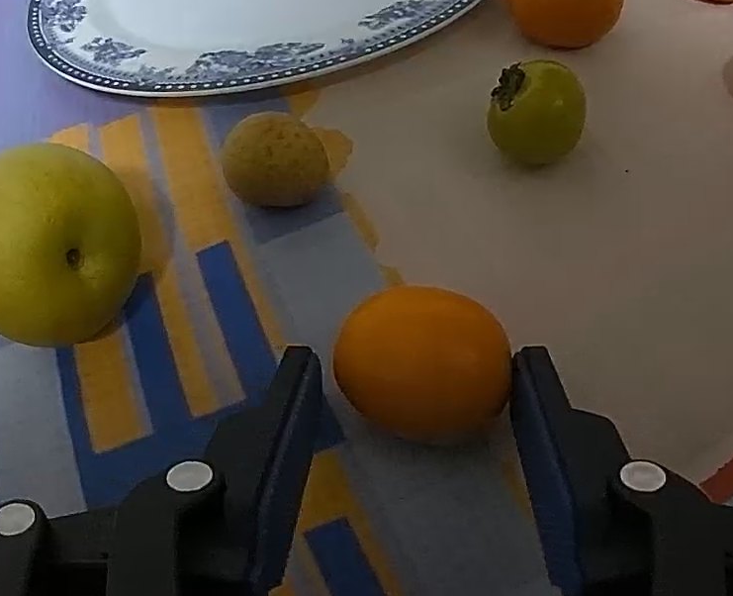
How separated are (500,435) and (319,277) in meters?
0.057

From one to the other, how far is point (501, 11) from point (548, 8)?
0.033 metres

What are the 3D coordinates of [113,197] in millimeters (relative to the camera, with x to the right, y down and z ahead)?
(-58, -21, 130)

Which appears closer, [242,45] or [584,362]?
[584,362]

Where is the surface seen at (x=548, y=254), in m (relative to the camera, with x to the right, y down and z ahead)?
(0.045, -0.010, 0.146)

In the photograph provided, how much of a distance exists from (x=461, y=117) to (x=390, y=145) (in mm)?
24

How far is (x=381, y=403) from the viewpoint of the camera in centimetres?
11.0

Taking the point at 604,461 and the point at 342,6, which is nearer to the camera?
the point at 604,461

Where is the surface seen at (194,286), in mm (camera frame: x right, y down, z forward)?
(-44, -2, 150)

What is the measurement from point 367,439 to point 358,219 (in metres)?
0.058

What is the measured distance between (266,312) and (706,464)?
107 mm

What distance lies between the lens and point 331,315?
143 millimetres

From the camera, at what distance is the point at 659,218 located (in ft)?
0.490

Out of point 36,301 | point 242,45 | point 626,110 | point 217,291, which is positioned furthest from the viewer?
point 242,45

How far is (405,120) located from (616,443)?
0.119 m

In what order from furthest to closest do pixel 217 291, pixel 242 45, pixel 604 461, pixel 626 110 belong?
pixel 242 45
pixel 626 110
pixel 217 291
pixel 604 461

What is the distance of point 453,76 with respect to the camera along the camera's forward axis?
0.183m

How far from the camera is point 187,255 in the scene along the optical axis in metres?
0.155

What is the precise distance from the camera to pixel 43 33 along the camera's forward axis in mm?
200

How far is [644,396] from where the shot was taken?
0.125 m

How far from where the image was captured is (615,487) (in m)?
0.075

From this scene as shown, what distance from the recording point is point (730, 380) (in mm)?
124

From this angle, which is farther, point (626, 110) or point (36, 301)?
point (626, 110)
